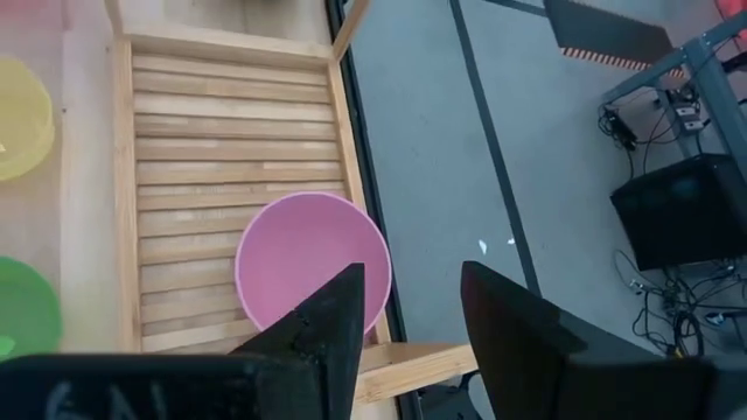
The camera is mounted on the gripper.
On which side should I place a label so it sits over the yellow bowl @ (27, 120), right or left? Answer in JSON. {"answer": "left"}
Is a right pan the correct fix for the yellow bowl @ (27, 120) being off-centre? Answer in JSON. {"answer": "no"}
